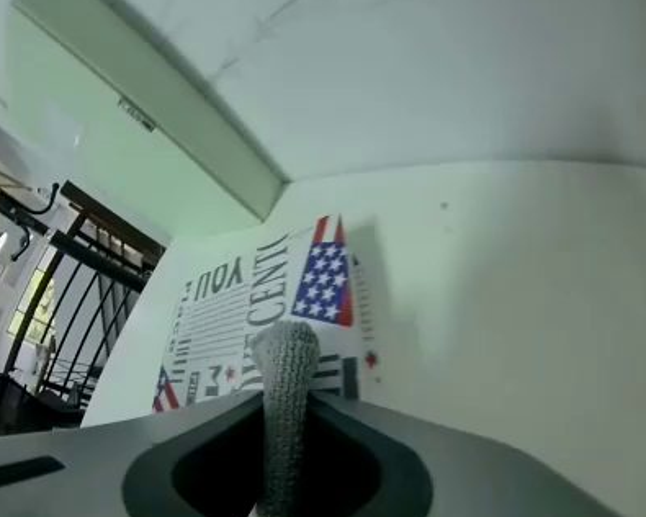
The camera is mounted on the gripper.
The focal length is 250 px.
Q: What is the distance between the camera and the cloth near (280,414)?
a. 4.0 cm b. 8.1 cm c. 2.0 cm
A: b.
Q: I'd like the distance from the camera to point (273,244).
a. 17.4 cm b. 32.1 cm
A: a.
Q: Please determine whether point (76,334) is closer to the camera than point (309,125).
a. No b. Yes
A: a.
